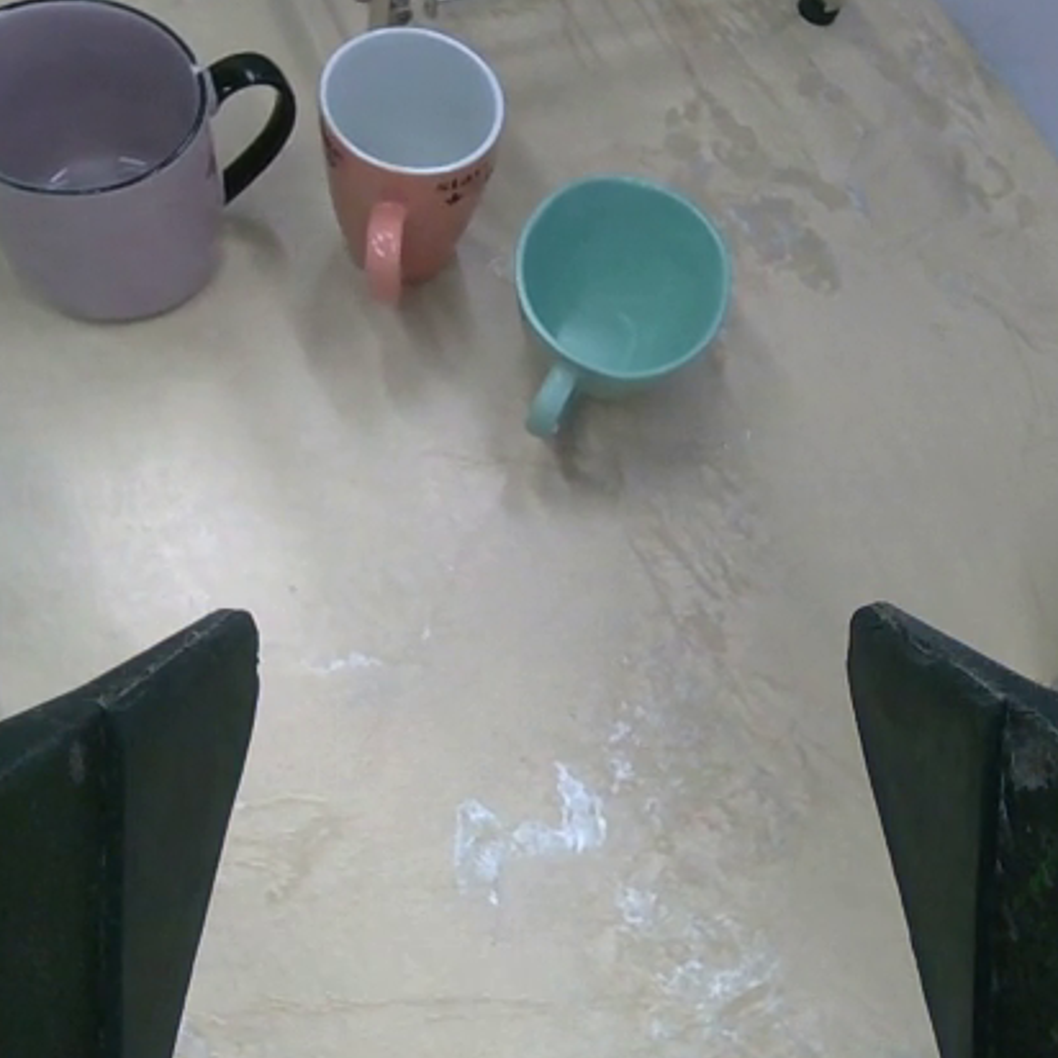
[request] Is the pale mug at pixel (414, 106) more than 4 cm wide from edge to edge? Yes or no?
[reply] Yes
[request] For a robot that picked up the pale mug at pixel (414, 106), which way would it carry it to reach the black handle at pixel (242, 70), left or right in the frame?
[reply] Left
